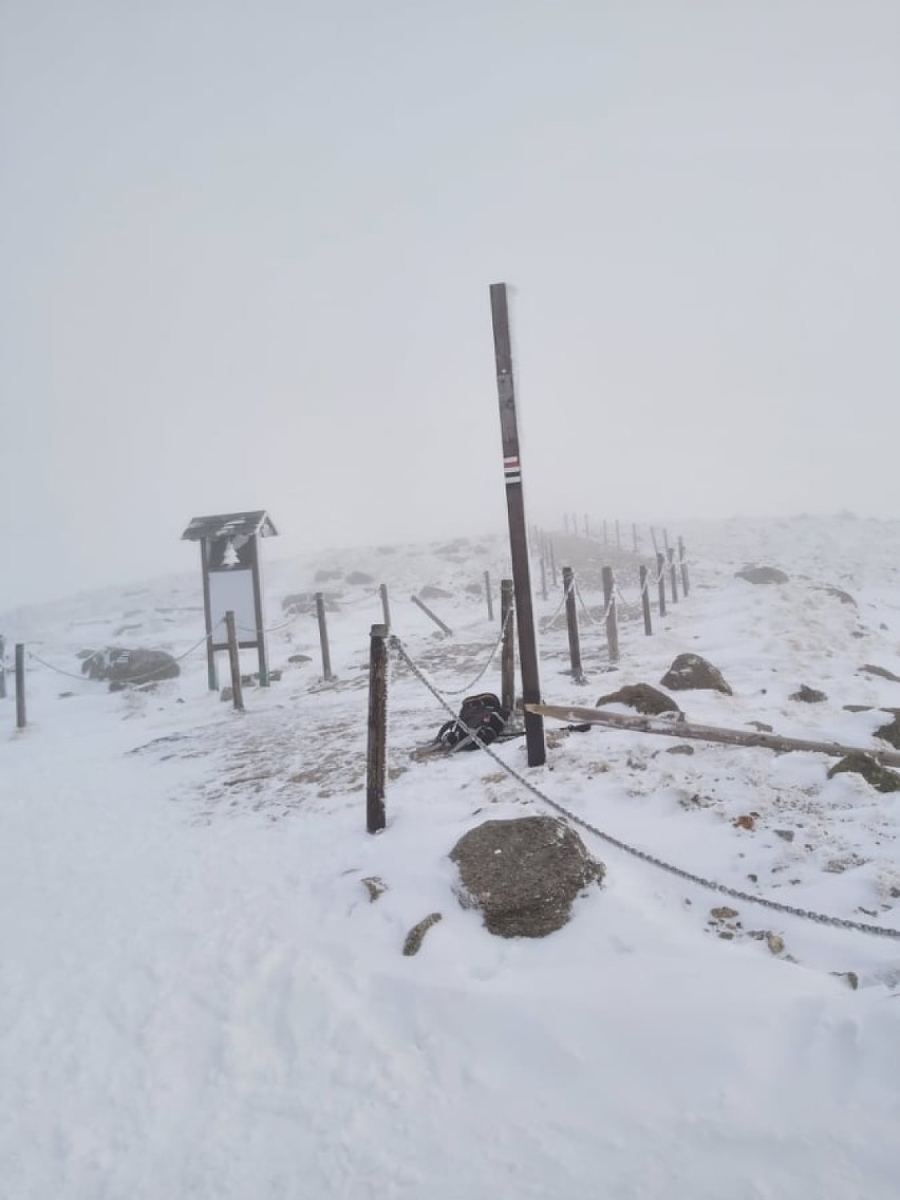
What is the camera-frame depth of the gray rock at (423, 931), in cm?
316.6
